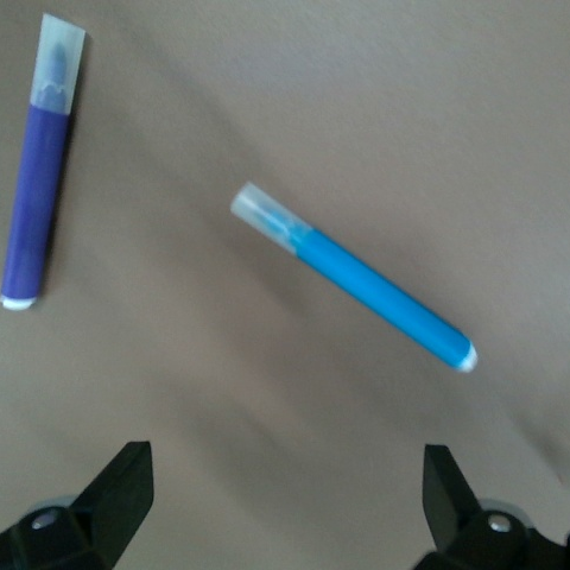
the blue marker located at 253,204 left-right relation to gripper = Left
the blue marker located at 253,204 depth estimate = 20.7 centimeters
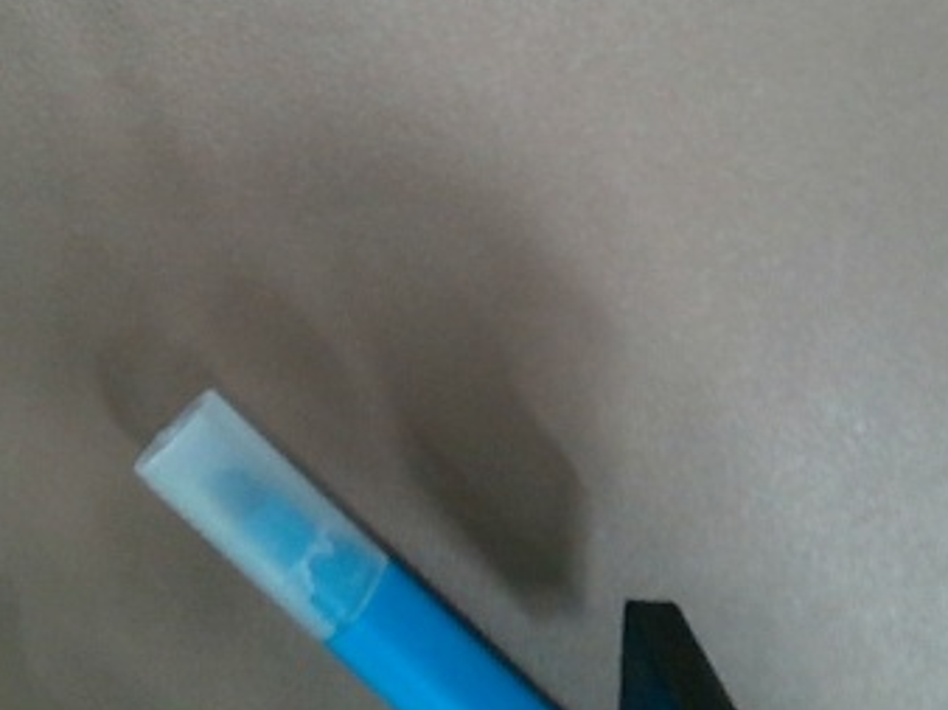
the blue marker located at 214,467 left-right relation to gripper = Left
the blue marker located at 214,467 depth estimate = 15.0 centimeters
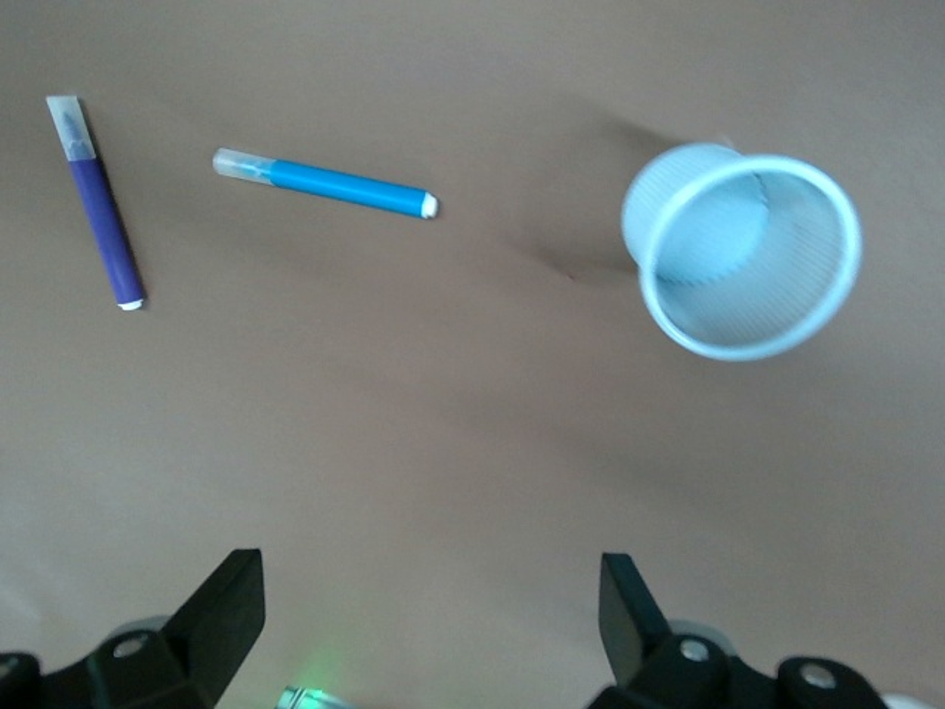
the marker located at 64,107 left-right relation to gripper = Left
the marker located at 64,107 depth estimate = 33.5 centimeters
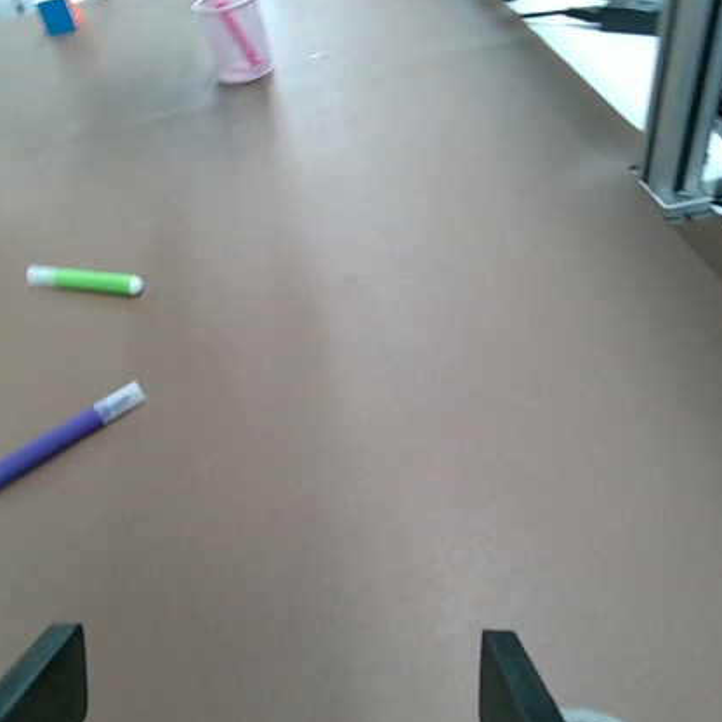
the marker located at 115,405 left-right relation to gripper = Left
the marker located at 115,405 depth estimate = 49.6 centimeters
